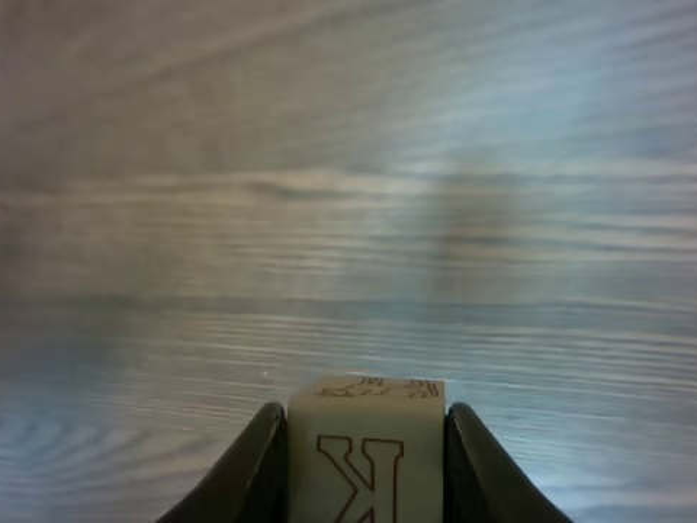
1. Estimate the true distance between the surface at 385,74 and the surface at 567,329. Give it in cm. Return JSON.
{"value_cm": 15.7}
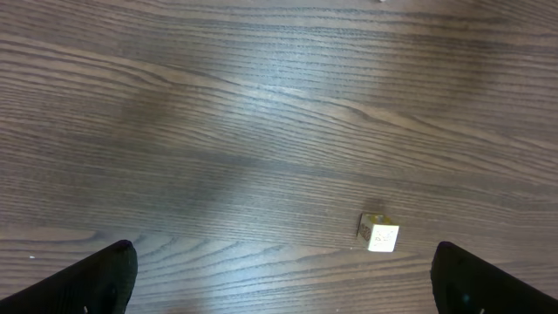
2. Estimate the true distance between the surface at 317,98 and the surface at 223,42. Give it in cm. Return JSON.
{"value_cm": 10.2}
